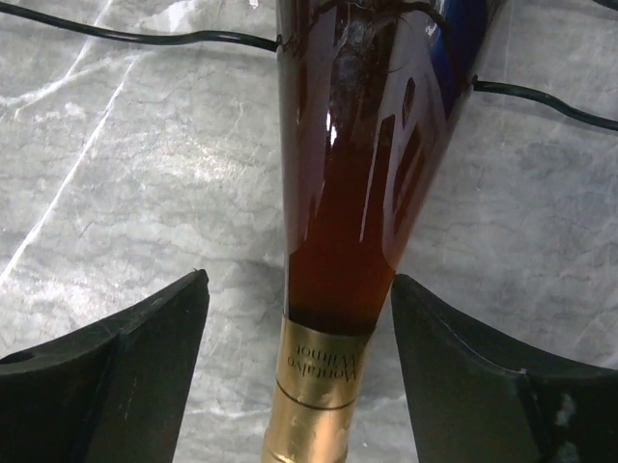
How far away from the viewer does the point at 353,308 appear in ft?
0.395

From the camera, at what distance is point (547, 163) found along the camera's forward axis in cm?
15.9

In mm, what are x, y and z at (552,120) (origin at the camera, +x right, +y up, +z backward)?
(93, 42, -157)

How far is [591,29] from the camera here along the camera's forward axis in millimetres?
151

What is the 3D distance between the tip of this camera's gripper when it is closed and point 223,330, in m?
0.049

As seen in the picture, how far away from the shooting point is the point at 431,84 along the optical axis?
10.1 centimetres

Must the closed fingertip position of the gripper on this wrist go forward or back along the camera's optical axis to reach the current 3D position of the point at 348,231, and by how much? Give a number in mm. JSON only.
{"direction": "back", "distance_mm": 37}

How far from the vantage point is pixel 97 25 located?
0.164 meters

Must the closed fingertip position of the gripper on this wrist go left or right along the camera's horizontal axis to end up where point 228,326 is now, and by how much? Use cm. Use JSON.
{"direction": "left", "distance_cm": 3.0}

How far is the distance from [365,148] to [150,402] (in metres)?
0.080

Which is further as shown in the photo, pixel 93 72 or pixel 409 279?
pixel 93 72

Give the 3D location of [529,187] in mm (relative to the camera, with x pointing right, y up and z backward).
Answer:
(86, 17, -161)

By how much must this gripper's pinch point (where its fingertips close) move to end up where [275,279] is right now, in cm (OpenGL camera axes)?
(-1.0, -0.2, -2.4)

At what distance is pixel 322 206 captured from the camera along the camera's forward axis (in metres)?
0.112

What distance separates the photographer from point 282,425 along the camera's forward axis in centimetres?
13.2

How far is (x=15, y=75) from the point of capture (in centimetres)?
17.0

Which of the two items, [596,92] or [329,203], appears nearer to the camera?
[329,203]

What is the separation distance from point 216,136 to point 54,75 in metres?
0.071

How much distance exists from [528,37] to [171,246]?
161 mm

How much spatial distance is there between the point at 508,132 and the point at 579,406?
0.134 metres

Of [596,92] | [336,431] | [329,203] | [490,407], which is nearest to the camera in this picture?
[490,407]

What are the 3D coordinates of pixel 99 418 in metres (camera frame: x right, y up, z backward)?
(-0.038, -0.034, -0.075)

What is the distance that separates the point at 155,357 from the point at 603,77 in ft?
0.587

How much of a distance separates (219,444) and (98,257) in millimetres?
97

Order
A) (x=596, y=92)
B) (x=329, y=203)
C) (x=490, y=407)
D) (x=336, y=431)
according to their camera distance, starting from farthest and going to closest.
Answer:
(x=596, y=92) > (x=336, y=431) > (x=329, y=203) > (x=490, y=407)

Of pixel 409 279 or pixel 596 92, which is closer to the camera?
pixel 409 279

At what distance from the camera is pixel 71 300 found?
0.592 ft
